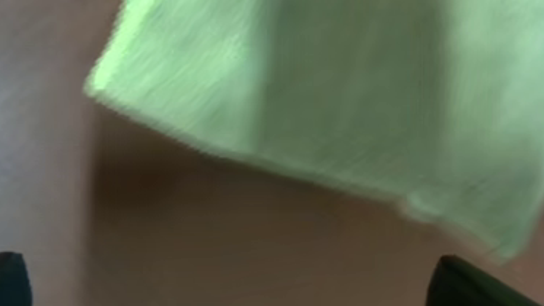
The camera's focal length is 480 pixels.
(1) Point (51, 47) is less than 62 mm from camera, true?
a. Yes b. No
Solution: b
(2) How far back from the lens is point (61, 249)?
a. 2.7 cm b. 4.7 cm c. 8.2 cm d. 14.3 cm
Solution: d
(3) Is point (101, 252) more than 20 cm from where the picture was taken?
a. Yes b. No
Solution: b
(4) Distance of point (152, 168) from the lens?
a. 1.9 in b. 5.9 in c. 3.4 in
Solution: b
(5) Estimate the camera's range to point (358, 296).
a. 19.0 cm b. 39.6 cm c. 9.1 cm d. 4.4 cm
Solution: a
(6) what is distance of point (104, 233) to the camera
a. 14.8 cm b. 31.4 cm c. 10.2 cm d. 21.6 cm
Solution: a
